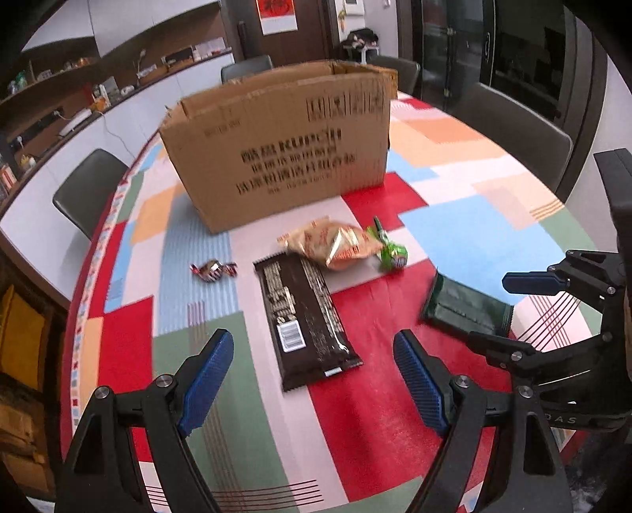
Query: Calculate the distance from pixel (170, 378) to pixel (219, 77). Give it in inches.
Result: around 82.2 in
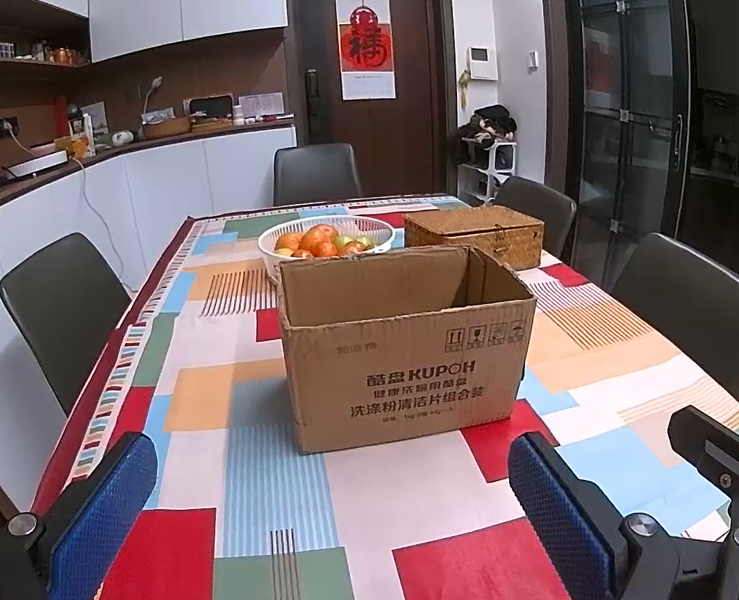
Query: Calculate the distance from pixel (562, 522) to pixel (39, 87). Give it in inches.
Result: around 98.7 in
